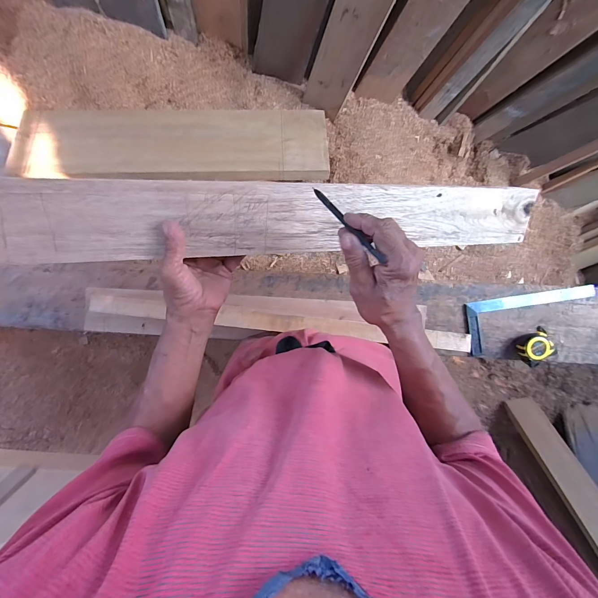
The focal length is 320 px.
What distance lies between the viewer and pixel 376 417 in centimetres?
33.6

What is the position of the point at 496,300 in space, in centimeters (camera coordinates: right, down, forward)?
(47.8, 0.3, 78.2)

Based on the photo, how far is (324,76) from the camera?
808 mm

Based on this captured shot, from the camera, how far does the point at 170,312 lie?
0.416m

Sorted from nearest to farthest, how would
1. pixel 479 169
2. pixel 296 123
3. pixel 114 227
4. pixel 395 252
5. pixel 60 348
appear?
pixel 395 252 → pixel 114 227 → pixel 296 123 → pixel 479 169 → pixel 60 348

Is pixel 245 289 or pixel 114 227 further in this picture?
pixel 245 289

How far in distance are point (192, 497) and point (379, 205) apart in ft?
1.343

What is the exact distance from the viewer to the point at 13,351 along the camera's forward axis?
1.482 metres

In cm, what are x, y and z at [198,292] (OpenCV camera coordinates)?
(-12.8, -0.8, 41.3)

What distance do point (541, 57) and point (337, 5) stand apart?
504 millimetres

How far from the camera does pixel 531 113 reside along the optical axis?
0.971 m

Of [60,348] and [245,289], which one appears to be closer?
[245,289]

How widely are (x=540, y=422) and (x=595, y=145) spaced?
0.895m

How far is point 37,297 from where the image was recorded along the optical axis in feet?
2.649

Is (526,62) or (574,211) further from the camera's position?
(574,211)

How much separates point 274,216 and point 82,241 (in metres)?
0.228

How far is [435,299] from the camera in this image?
2.585 feet

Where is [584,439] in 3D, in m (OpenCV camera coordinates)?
(1.052, 0.517, 1.193)

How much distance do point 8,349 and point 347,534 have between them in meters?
1.873

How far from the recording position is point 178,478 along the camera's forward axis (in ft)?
0.813

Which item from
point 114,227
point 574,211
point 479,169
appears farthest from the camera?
point 574,211

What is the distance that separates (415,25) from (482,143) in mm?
468

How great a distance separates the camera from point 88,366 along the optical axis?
149.0 centimetres
